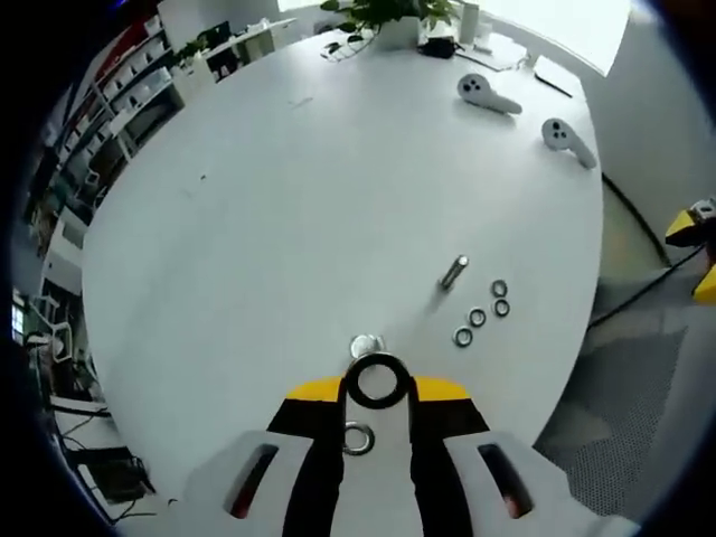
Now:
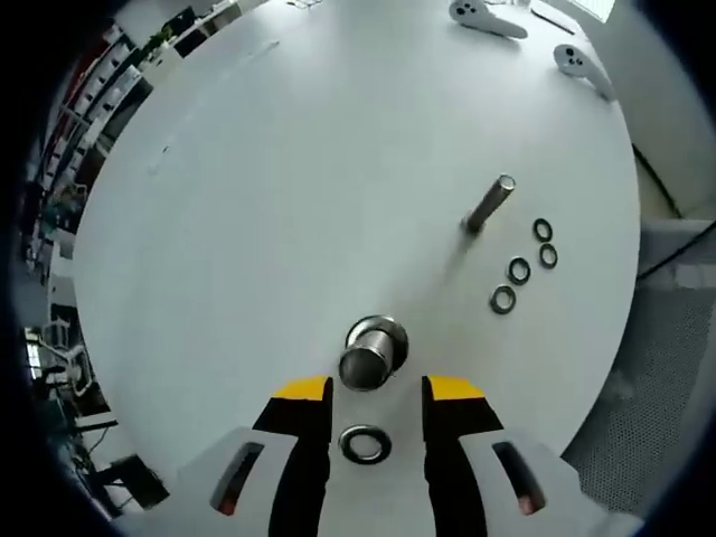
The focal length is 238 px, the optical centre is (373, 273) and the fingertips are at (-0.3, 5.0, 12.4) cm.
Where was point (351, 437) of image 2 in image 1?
[345, 431]
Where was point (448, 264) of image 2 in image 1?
[425, 310]
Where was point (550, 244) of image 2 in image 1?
[505, 299]
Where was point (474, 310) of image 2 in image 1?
[440, 342]
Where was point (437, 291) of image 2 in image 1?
[415, 327]
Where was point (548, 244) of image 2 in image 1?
[503, 299]
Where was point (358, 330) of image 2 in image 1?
[357, 346]
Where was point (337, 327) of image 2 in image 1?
[335, 344]
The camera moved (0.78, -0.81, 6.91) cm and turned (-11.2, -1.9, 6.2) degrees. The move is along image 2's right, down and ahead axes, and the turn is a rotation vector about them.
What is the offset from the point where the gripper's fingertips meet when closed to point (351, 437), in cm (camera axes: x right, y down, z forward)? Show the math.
Same point in image 1: (345, 431)
Lens distortion: noticeable, but triangulation still works here
With the camera's turn undone = (345, 431) rotated by (11.2, 1.9, -6.2) degrees = (368, 372)
Shift in y = 372 − 437 = -65 px
Pixels from centre = 372 − 273 = 99 px
Depth = (focal length × move down − pixels from centre × move ahead) / shift = (238 × (-0.81) − 99 × 6.91) / (-65) = (-192.78 − 684.09) / (-65) = -876.87 / (-65) = 13.5 cm
Right of the camera ≈ -1.6 cm
Down from the camera ≈ 11.3 cm
Offset = (right, down, depth) − fingertips = (-1.6, 11.3, 13.5) − (-0.3, 5.0, 12.4) = (-1.3, 6.3, 1.1) cm
Between the fingers? no
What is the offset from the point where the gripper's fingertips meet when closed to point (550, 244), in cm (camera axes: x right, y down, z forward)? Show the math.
Same point in image 1: (505, 299)
Lens distortion: too large to triangulate
Estimated depth ≈ 14.3 cm
Right of the camera ≈ 13.5 cm
Down from the camera ≈ -2.2 cm
Offset = (right, down, depth) − fingertips = (13.5, -2.2, 14.3) − (-0.3, 5.0, 12.4) = (13.8, -7.2, 1.9) cm
Between the fingers? no
